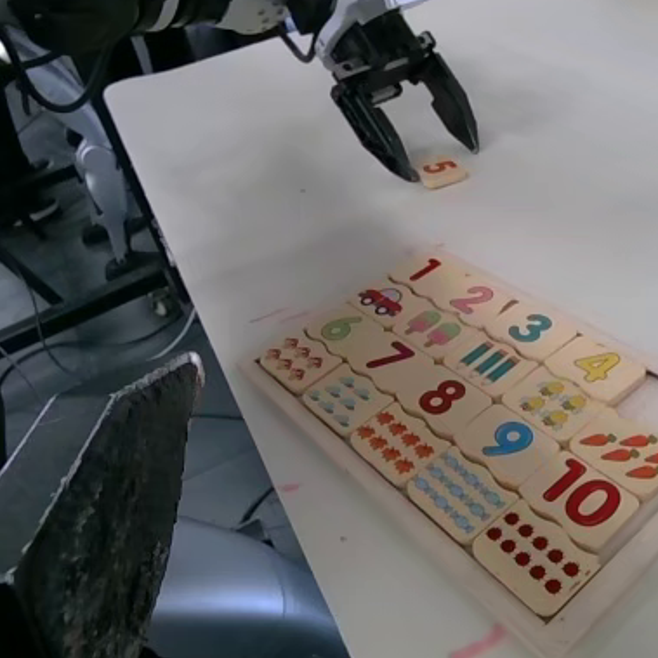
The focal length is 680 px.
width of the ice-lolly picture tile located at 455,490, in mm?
34 mm
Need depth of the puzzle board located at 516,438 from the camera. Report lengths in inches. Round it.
11 in
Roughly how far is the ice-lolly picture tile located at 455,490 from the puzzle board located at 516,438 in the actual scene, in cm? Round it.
3 cm
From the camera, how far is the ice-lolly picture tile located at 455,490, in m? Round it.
0.25 m
